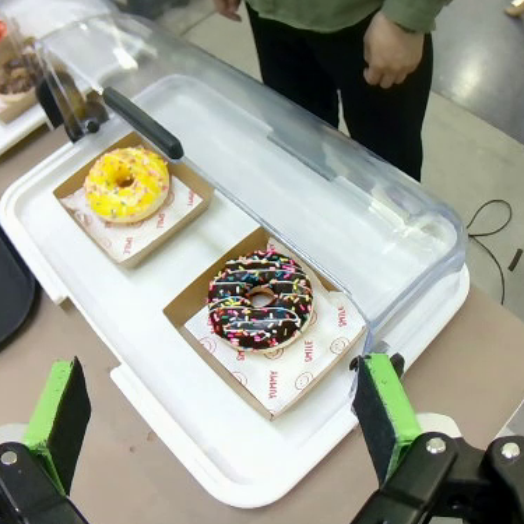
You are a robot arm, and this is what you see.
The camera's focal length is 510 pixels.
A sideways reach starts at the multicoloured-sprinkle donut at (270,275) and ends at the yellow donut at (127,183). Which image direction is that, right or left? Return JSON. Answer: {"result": "left"}
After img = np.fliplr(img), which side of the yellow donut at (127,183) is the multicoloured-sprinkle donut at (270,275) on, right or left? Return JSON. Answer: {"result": "left"}
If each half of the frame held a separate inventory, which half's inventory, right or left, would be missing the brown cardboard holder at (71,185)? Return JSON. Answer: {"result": "right"}
